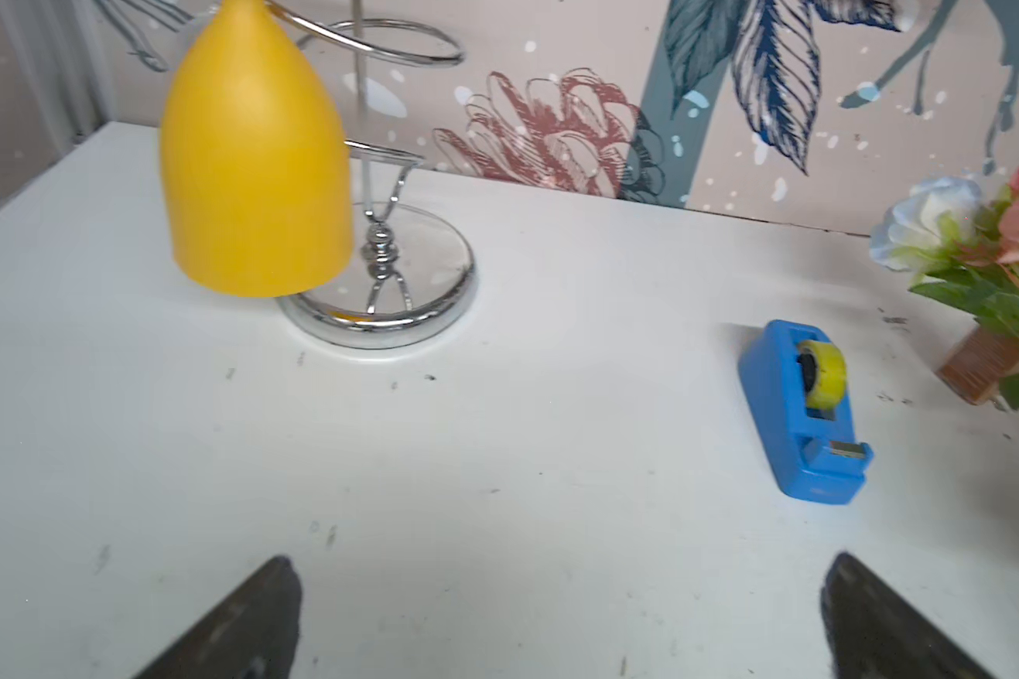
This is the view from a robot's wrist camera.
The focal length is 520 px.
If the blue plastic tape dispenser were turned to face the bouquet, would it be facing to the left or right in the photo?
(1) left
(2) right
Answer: 2
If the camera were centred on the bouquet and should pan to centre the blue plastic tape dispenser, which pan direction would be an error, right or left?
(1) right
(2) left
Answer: 1
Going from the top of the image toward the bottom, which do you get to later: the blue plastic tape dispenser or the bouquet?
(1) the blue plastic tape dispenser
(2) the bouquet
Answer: 1
